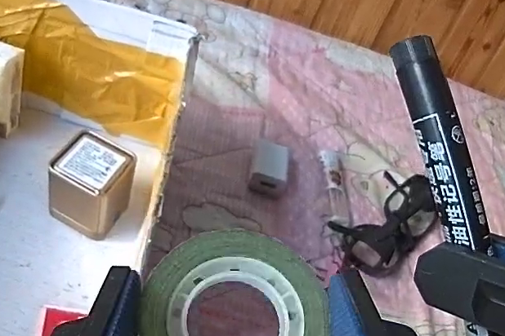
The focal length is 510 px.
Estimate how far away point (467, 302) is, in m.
0.120
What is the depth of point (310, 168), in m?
0.459
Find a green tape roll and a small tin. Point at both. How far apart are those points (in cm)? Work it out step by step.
Green tape roll: at (212, 258), depth ≈ 12.4 cm
Small tin: at (90, 178), depth ≈ 31.5 cm
Difference across the image ≈ 8.6 cm
Depth difference = 31.5 - 12.4 = 19.1 cm
Distance = sqrt(difference across the image^2 + depth difference^2) = sqrt(8.6^2 + 19.1^2) = 20.9 cm
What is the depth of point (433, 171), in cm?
13.6
